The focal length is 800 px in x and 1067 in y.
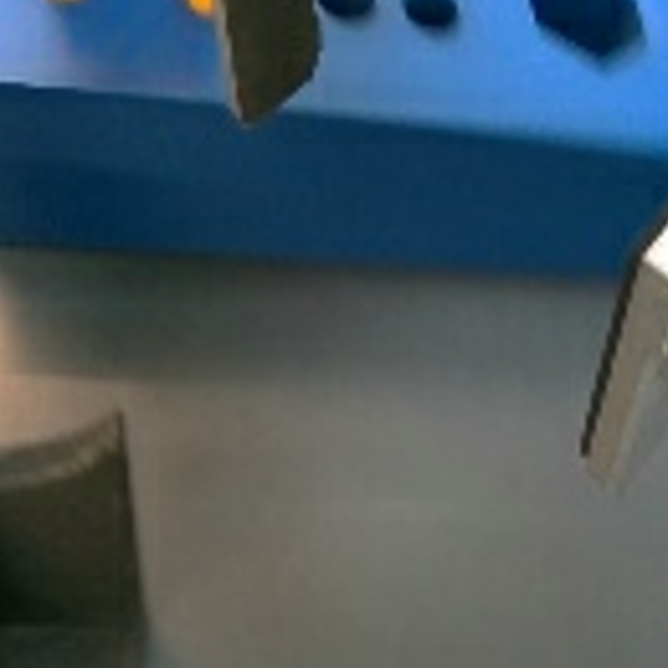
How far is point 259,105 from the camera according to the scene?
15.7cm

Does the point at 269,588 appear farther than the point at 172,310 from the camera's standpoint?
No

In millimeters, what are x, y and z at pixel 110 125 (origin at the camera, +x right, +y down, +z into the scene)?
(-59, -42, 222)

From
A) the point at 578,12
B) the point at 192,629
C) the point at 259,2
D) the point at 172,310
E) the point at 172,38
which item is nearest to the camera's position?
the point at 259,2

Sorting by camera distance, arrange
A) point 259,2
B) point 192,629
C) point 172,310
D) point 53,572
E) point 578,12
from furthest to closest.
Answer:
point 578,12, point 172,310, point 192,629, point 53,572, point 259,2

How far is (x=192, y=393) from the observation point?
0.776 feet

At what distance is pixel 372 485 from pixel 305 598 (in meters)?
0.033

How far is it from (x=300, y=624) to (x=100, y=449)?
84mm

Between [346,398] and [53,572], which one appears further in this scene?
[346,398]

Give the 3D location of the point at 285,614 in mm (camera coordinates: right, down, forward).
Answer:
(-13, 56, 211)

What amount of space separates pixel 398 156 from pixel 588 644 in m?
0.118

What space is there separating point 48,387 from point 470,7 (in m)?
0.152

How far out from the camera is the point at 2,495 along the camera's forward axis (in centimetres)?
15.3

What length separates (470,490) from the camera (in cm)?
23.5

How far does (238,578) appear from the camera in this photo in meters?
0.214

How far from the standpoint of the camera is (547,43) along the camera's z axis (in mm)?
250

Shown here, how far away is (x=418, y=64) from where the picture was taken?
0.237 meters

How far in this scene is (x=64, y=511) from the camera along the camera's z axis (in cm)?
15.7

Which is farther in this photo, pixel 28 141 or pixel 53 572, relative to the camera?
pixel 28 141

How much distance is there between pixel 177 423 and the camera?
23.1 centimetres

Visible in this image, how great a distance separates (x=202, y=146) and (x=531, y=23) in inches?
4.25

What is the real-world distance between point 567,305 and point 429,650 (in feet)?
0.354

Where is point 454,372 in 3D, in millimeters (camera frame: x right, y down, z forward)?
(39, 9, 253)
